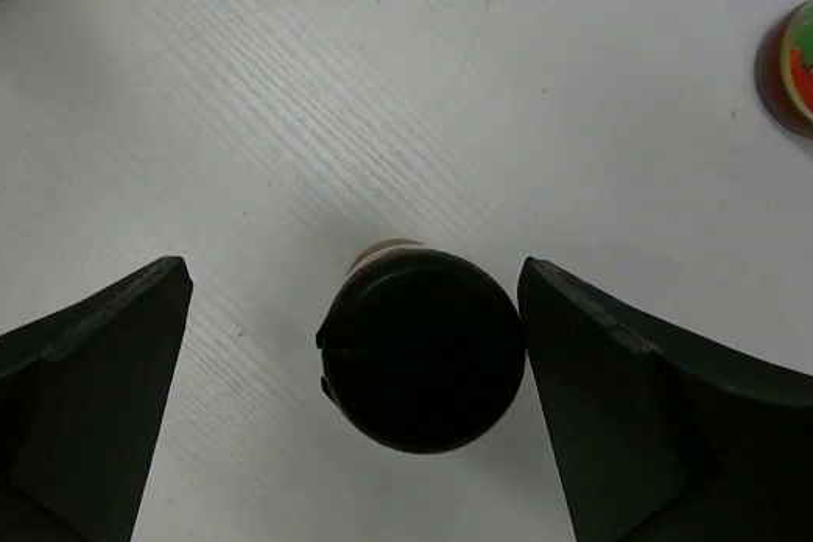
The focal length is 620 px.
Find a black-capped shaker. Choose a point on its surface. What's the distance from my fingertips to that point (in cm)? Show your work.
Where the fingertips would meet: at (349, 270), depth ≈ 14.9 cm
Black-capped shaker: at (422, 348), depth ≈ 11.9 cm
Ahead = object depth − fingertip depth = 11.9 − 14.9 = -3.0 cm
Right of the fingertips ≈ 1.4 cm
Down from the fingertips ≈ 1.1 cm
Total distance = √(ahead² + right² + down²) = √((-3.0)² + 1.4² + 1.1²) = 3.5 cm
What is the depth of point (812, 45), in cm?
19.6
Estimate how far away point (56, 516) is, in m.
0.086
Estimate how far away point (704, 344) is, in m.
0.090
